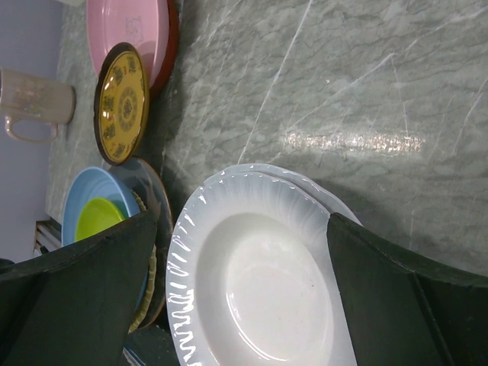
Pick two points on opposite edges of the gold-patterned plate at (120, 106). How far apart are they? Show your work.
Real span ≈ 14.9 cm
Edge pixels: (121, 43), (121, 163)
Span in pixels = 163 − 43 = 120 px
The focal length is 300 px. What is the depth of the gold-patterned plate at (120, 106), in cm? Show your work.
Distance from the camera = focal length × real span / span in pixels = 300 × 14.9 / 120 = 37.2 cm
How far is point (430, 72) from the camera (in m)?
0.178
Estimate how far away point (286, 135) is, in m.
0.247
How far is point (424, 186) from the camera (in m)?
0.177
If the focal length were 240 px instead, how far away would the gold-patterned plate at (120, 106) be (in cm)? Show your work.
Distance from the camera = focal length × real span / span in pixels = 240 × 14.9 / 120 = 29.8 cm
